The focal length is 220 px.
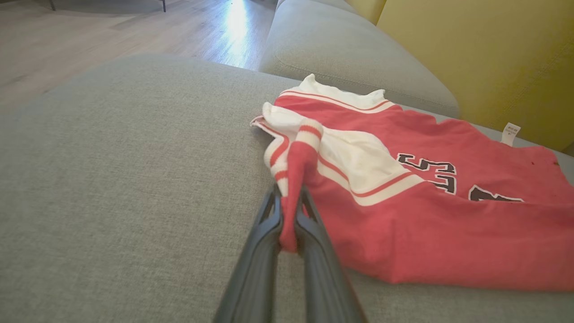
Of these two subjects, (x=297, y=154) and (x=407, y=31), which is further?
(x=407, y=31)

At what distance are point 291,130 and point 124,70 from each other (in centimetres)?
26.1

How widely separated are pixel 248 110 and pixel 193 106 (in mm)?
59

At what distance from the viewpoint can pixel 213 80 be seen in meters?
0.293

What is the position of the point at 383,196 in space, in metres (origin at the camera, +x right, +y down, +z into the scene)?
(0.077, 0.020, 0.174)

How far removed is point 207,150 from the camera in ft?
0.628

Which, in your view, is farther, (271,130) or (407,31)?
(407,31)

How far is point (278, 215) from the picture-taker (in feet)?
0.269

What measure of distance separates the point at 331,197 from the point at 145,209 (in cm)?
12.1

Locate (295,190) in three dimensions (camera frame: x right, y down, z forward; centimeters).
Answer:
(0.3, 0.8, 8.9)

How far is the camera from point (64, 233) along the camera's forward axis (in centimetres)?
12.5

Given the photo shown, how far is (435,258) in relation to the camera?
14.7 cm

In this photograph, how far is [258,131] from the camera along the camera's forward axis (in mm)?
223

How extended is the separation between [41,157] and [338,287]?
0.230 metres

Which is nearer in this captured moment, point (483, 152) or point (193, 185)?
point (193, 185)

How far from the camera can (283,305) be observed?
0.405 feet

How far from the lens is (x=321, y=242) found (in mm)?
72

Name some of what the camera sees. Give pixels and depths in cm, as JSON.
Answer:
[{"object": "yellow wall", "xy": [484, 54], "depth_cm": 58.5}, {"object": "garment", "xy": [426, 197], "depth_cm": 17.7}]
